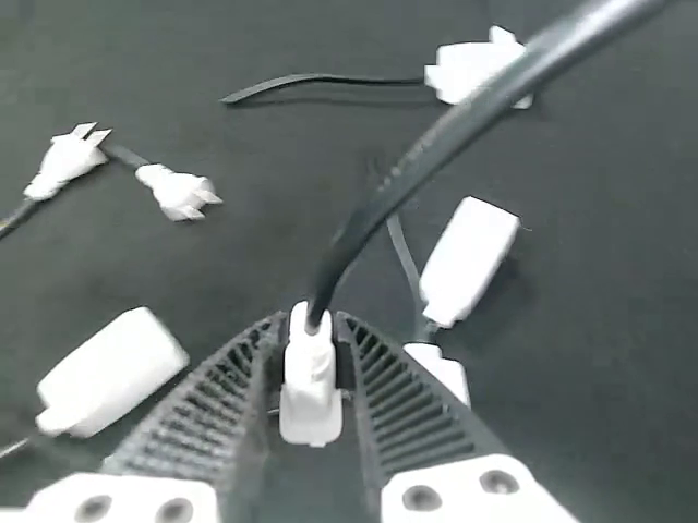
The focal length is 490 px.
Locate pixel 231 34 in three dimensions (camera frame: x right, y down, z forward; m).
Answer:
(-0.077, -0.152, 0.343)

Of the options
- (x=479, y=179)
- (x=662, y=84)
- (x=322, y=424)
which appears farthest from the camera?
(x=662, y=84)

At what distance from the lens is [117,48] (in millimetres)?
344

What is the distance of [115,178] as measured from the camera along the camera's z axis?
0.921 ft

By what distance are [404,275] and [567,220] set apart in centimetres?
8.6

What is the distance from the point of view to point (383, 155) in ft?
0.90

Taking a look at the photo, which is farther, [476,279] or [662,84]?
[662,84]

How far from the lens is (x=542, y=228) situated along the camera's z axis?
243 millimetres

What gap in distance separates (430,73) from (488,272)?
148 millimetres

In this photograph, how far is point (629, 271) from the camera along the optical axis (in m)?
0.23

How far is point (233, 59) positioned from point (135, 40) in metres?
0.08

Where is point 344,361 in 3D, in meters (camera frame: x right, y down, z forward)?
(0.000, 0.025, 0.117)

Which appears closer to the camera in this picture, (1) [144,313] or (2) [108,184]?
(1) [144,313]

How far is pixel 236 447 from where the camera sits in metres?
0.08

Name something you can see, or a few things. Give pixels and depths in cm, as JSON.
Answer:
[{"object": "white plug", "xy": [308, 396], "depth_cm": 11.7}]

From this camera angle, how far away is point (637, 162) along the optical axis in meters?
0.26

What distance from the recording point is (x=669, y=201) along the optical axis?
24.6 cm

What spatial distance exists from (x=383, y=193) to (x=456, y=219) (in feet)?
0.46
